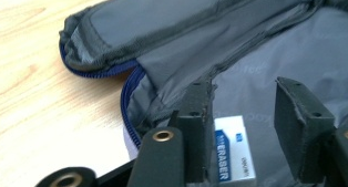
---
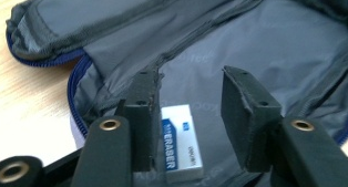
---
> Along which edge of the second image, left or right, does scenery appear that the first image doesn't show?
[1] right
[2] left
1
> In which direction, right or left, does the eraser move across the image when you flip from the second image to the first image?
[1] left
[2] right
2
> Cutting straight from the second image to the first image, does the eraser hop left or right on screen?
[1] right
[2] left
1
